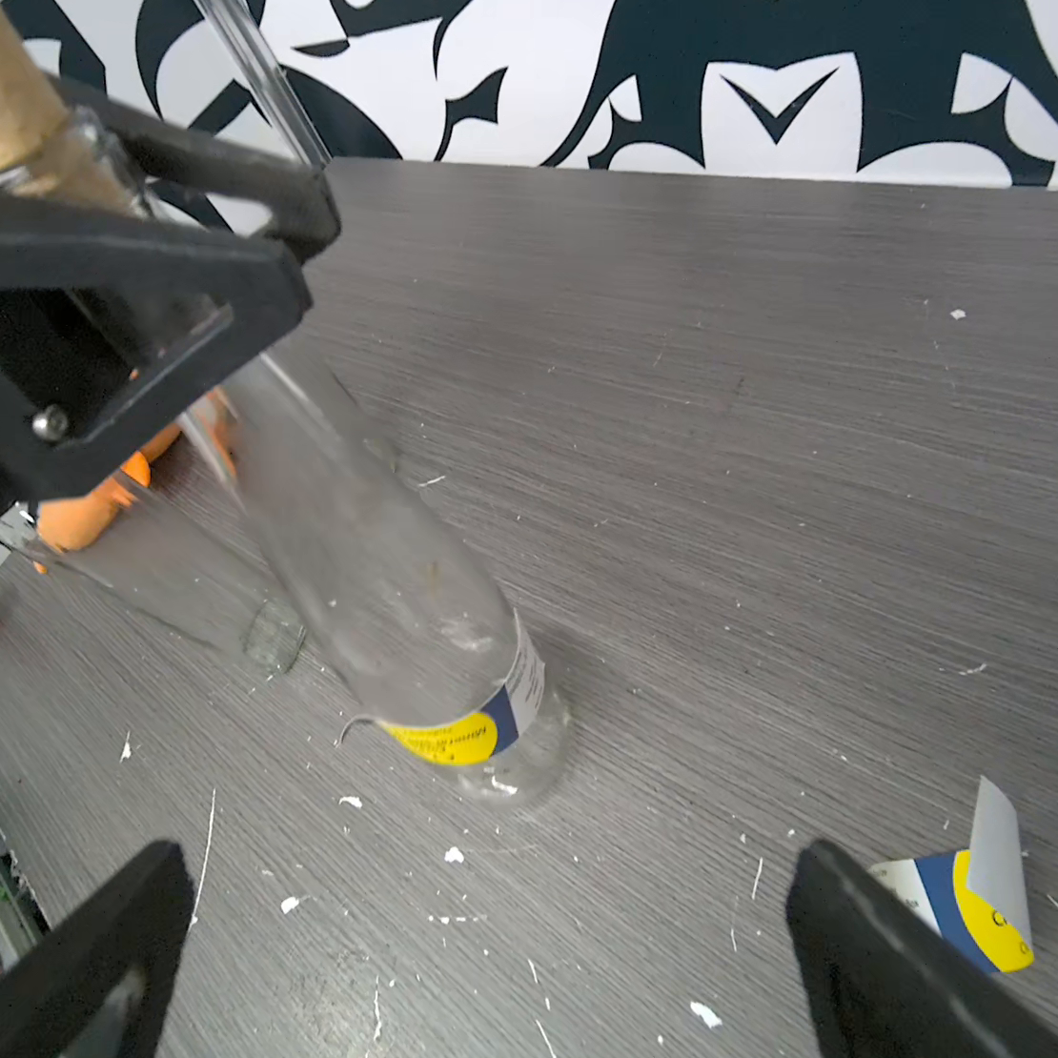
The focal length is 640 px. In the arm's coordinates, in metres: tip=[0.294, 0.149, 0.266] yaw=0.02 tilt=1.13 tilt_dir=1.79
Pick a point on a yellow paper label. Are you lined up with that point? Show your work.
Yellow paper label: at (1001, 942)
Spot straight below the gripper: (718, 963)
Offset right in the picture ≈ 0.102 m
Offset up in the picture ≈ 0.004 m
Picture right, in the arm's axes = (cos(yaw), sin(yaw)) = (cos(0.02), sin(0.02)) = (1.000, 0.020)
Picture up, in the arm's axes = (-sin(yaw), cos(yaw)) = (-0.020, 1.000)
Move = offset right × picture right + offset up × picture up = 0.102 × (1.000, 0.020) + 0.004 × (-0.020, 1.000) = (0.102, 0.006) m
Goal = tip + move = (0.294, 0.149) + (0.102, 0.006) = (0.396, 0.155) m
Length of the move = √(0.102² + 0.006²) = 0.102 m
Lined up (within 0.02 m)? 0.102 ≥ 0.02, so no
